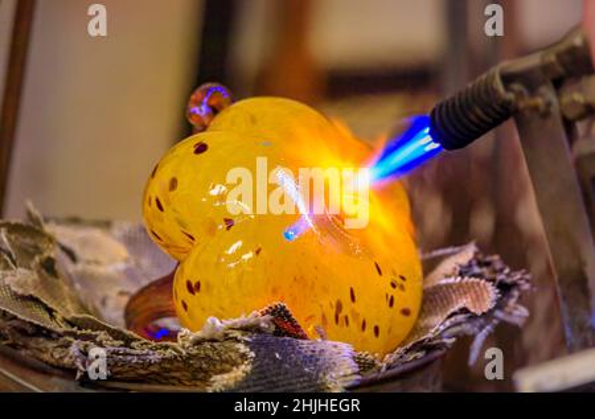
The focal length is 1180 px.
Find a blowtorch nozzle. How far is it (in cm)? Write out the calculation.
Position in the image: (500, 93)
Edge pixels: (430, 135), (586, 41)
Apparent size = √((586 − 430)² + (135 − 41)²) = 182 px
Real size ≈ 9.2 cm
Depth = focal length × real size / apparent size = 1180 × 9.2 / 182 = 59.6 cm
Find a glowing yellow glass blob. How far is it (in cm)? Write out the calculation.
Position in the image: (257, 243)
Edge pixels: (164, 156), (415, 315)
Apparent size = √((415 − 164)² + (315 − 156)²) = 297 px
Real size ≈ 15.5 cm
Depth = focal length × real size / apparent size = 1180 × 15.5 / 297 = 61.6 cm
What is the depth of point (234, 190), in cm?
60.7
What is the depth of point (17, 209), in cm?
83.9
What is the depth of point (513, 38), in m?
0.780
